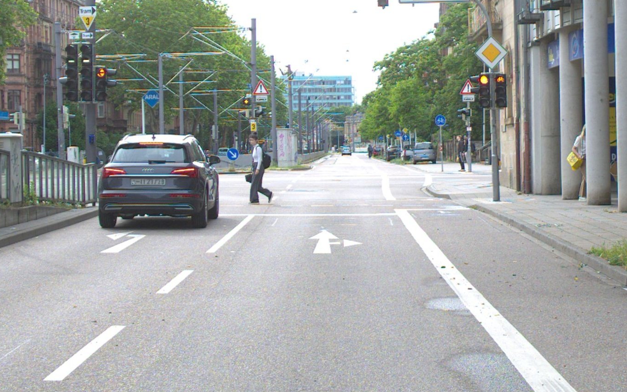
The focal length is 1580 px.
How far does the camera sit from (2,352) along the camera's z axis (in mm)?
11365

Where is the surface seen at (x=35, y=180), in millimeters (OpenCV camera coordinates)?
(-4770, -264, 27214)

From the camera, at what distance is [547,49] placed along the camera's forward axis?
1575 inches

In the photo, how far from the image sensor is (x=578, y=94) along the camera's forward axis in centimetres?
3618

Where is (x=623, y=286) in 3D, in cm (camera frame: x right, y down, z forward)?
(329, 96, 1670)

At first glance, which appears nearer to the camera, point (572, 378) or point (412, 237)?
point (572, 378)

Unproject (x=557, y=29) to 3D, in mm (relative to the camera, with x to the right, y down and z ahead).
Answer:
(5876, -3991, 37778)

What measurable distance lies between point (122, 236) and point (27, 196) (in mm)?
2696

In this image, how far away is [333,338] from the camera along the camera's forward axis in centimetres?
1218

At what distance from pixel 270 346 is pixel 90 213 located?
17956 mm

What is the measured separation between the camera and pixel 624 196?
32.7 m

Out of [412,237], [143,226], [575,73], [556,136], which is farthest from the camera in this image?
[556,136]

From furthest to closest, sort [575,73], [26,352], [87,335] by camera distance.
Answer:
[575,73], [87,335], [26,352]

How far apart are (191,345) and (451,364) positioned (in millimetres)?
2090

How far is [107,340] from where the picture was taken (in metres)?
12.0

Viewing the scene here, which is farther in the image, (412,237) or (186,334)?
(412,237)

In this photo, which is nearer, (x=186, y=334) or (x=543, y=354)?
(x=543, y=354)

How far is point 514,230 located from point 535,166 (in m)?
15.5

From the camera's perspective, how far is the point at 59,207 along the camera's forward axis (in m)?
28.5

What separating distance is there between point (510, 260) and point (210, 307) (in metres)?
6.64

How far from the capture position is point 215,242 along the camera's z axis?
23400mm

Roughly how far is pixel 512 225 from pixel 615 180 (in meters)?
6.18

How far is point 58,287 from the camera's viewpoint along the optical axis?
16539 mm
